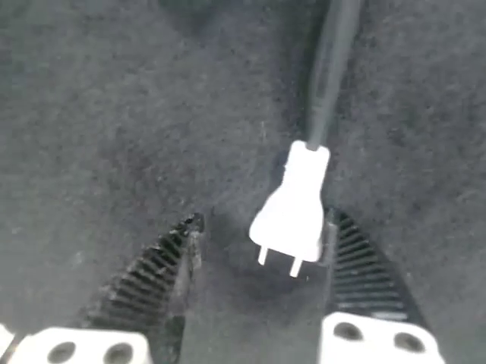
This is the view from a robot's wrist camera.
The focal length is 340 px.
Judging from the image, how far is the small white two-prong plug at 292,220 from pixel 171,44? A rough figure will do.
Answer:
The vector from the small white two-prong plug at 292,220 to pixel 171,44 has a length of 65 mm.
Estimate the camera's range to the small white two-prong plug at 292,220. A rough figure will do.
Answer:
The depth at the small white two-prong plug at 292,220 is 113 mm.
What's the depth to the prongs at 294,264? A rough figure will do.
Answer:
From where the picture was taken, the prongs at 294,264 are about 133 mm away.
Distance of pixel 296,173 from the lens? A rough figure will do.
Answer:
Pixel 296,173 lies at roughly 111 mm from the camera.
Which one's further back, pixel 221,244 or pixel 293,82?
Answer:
Comparing how far pixel 221,244 and pixel 293,82 are from the camera, the farther is pixel 221,244.
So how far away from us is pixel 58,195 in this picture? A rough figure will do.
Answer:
The estimated depth of pixel 58,195 from the camera is 121 mm.
